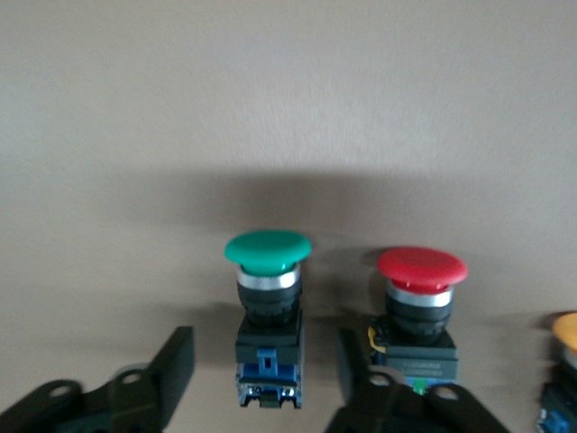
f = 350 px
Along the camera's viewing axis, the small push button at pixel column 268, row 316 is 15 centimetres out.
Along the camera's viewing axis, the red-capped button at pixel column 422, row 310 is 15 centimetres out.
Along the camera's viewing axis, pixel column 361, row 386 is 11 centimetres out.
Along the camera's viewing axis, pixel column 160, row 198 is 18 centimetres out.
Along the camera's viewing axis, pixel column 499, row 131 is 17 centimetres out.
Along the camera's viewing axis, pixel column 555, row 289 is 18 centimetres out.
